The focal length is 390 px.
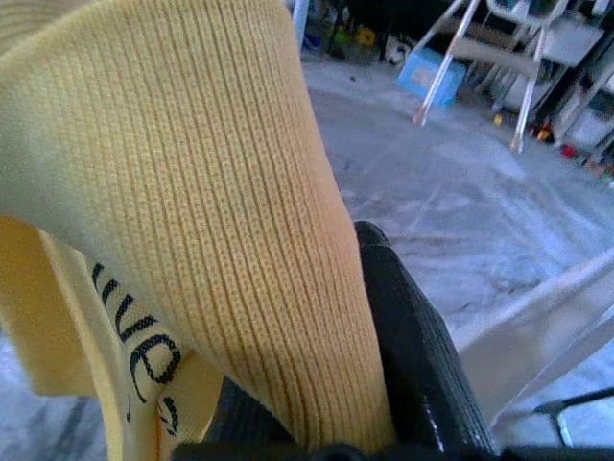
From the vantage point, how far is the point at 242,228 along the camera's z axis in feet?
0.178

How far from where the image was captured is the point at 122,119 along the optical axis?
5.4 cm

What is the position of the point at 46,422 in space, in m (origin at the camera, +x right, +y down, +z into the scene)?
(-0.460, 0.349, 0.686)

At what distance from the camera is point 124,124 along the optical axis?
54mm

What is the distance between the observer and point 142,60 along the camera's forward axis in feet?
0.176

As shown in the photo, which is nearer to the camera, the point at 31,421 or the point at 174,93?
the point at 174,93

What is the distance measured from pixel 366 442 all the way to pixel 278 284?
27mm

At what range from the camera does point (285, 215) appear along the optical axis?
55 millimetres

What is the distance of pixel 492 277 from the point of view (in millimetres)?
1173

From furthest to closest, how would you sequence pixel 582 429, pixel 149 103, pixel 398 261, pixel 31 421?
pixel 582 429
pixel 31 421
pixel 398 261
pixel 149 103

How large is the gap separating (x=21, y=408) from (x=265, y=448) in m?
0.856

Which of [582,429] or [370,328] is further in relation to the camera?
[582,429]

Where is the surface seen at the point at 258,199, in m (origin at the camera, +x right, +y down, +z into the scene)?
(-0.007, -0.004, 0.054)

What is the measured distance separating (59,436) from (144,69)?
0.842m

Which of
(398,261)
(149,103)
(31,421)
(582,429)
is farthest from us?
(582,429)

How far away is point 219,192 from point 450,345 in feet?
0.139

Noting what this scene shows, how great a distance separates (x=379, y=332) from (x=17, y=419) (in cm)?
86.9

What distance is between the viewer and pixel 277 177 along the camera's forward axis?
0.181 ft

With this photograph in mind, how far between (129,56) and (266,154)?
2.3cm

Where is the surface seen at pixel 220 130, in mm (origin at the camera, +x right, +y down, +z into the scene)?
(-12, -13, 54)

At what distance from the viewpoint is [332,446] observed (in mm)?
61

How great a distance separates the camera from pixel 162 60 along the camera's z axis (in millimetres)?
53

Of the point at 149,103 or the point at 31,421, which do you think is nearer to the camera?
the point at 149,103
